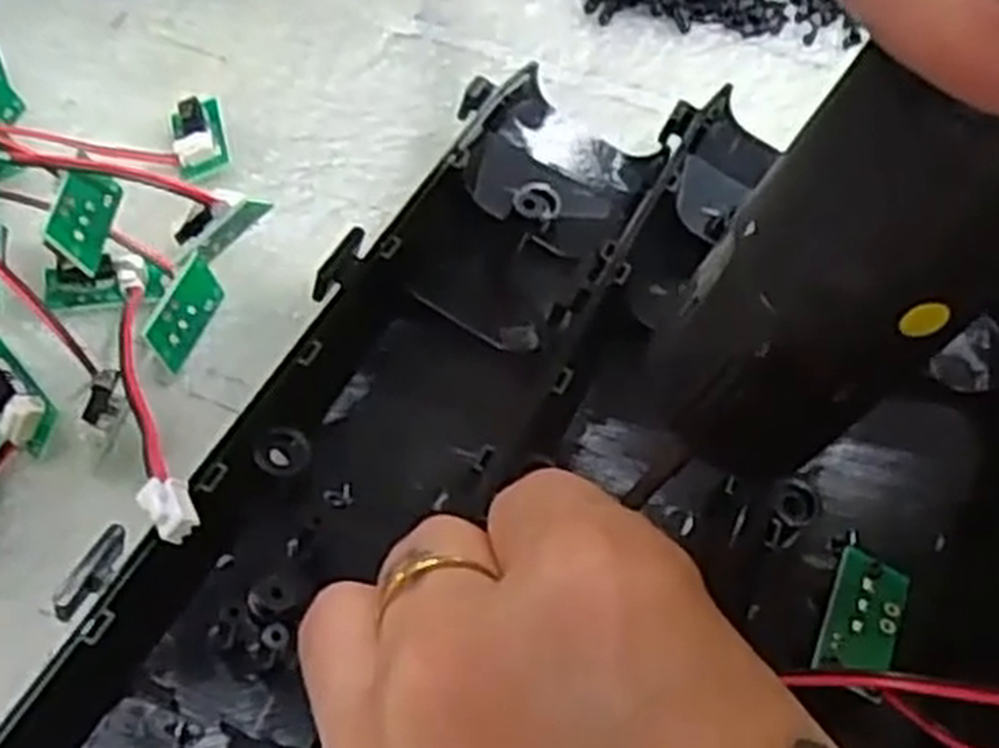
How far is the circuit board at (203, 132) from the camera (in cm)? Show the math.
Edge pixels: (199, 95), (199, 178)
Physical size ≈ 2.3 cm
Size in the image = 178 - 95 = 83 px
Focal length ≈ 1090 px
Distance = focal length * physical size / size in the image = 1090 * 2.3 / 83 = 30.2 cm
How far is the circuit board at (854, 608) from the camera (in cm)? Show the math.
Edge pixels: (856, 545), (825, 670)
Physical size ≈ 2.5 cm
Size in the image = sqrt((856 - 825)^2 + (670 - 545)^2) = 129 px
Distance = focal length * physical size / size in the image = 1090 * 2.5 / 129 = 21.1 cm
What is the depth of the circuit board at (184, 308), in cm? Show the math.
Edge pixels: (210, 267), (156, 358)
Physical size ≈ 2.6 cm
Size in the image = sqrt((210 - 156)^2 + (358 - 267)^2) = 106 px
Distance = focal length * physical size / size in the image = 1090 * 2.6 / 106 = 26.7 cm
